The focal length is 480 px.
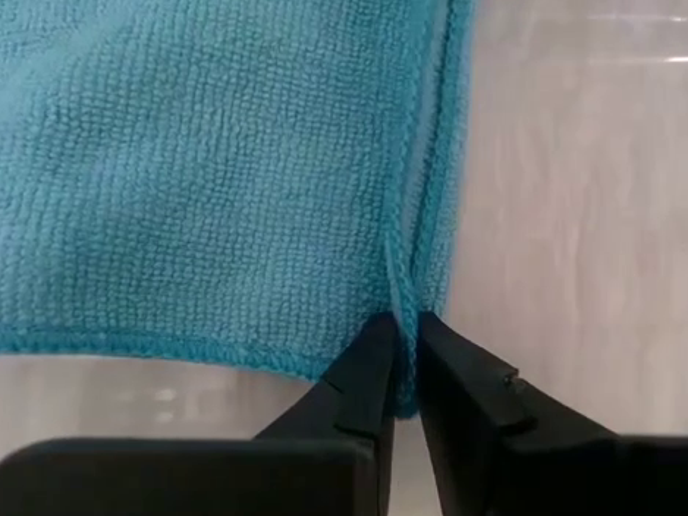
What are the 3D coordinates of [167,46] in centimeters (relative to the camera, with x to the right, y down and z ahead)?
(-4.1, -4.9, 11.1)

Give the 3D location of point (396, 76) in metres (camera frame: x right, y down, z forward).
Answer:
(0.013, -0.046, 0.120)

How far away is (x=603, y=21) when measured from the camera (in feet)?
0.403

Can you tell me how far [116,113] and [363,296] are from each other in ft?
0.229

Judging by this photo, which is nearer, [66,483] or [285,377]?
[66,483]

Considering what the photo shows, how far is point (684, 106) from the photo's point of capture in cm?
12.2

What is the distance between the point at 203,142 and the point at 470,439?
86 millimetres

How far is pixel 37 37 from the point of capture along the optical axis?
0.113 metres

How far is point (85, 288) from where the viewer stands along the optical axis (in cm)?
10.3

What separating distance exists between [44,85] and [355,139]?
0.231 ft

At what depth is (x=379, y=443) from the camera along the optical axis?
2.47 inches

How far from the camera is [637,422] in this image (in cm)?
11.2

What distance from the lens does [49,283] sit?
101 millimetres

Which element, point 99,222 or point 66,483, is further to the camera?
point 99,222

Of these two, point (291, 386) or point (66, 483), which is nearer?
point (66, 483)

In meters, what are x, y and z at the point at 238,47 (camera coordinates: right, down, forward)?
(-0.025, -0.051, 0.115)

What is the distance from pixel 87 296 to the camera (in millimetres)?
103

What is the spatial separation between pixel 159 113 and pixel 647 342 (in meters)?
0.130

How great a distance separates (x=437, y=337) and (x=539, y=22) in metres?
0.088

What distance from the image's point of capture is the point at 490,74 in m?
0.119

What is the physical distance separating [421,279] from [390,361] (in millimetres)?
33
